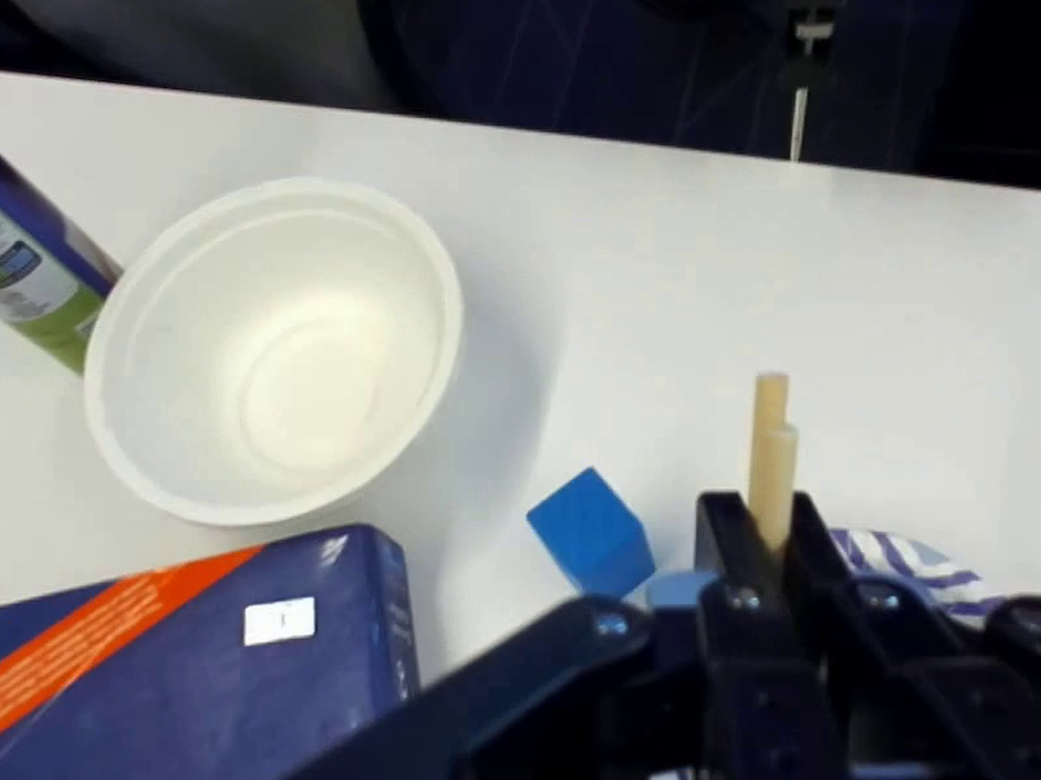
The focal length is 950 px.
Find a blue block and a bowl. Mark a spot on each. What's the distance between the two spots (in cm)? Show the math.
Blue block: at (591, 534), depth ≈ 32.1 cm
Bowl: at (275, 342), depth ≈ 42.7 cm
Gap across the image ≈ 16.0 cm
Depth gap = 42.7 − 32.1 = 10.6 cm
Distance = √(gap across the image² + depth gap²) = √(16.0² + 10.6²) = 19.2 cm
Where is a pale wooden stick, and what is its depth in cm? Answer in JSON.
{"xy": [775, 446], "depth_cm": 16.0}
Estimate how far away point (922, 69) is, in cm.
135.3
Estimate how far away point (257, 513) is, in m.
0.340
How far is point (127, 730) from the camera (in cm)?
33.1
